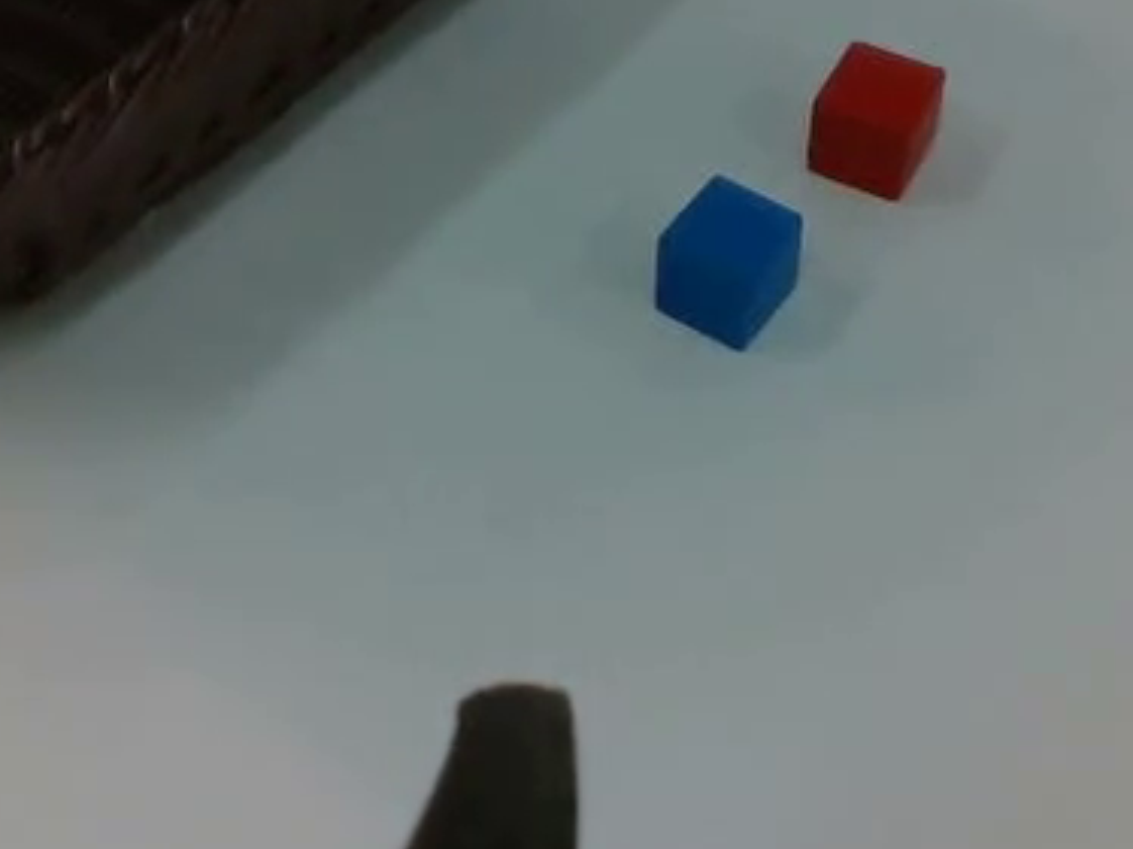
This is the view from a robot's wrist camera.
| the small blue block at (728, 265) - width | 0.039 m |
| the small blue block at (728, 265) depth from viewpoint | 0.482 m |
